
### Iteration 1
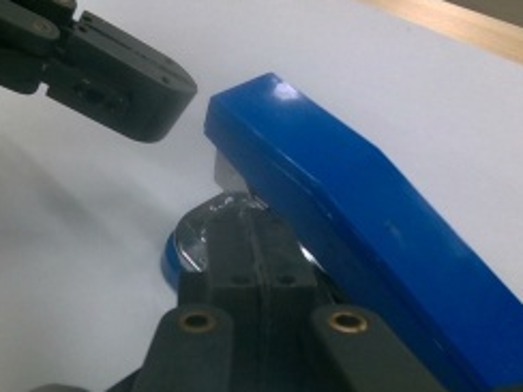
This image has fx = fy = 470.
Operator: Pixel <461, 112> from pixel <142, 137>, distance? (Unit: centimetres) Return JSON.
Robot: {"result_cm": 16.0}

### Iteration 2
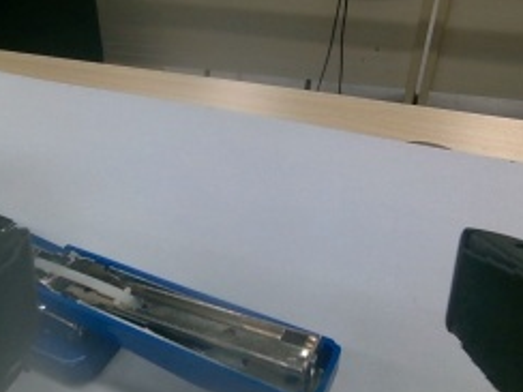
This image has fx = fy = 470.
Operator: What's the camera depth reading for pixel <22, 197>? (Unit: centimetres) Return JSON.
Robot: {"result_cm": 26.1}
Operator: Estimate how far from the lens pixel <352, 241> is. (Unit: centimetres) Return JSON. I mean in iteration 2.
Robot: {"result_cm": 23.1}
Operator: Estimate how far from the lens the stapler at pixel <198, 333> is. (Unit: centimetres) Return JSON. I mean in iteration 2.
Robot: {"result_cm": 14.2}
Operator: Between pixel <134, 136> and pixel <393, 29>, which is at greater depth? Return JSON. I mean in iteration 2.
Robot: {"result": "pixel <393, 29>"}
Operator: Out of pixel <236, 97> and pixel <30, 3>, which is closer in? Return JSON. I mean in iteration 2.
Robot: {"result": "pixel <236, 97>"}
